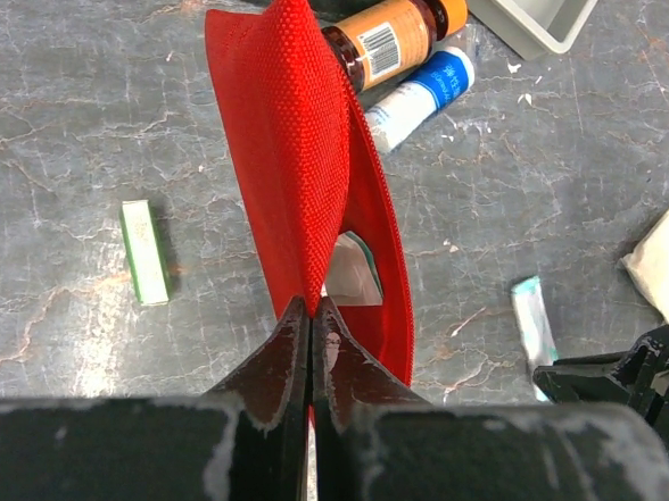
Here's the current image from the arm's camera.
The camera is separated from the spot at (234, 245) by 31 cm.
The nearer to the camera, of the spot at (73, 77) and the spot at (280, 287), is the spot at (280, 287).
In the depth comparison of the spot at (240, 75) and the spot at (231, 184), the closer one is the spot at (240, 75).
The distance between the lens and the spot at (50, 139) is 28 cm.
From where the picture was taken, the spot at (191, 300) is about 30 cm away.
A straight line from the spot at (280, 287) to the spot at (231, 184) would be 18 cm long.
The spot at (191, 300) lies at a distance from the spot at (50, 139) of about 13 cm.
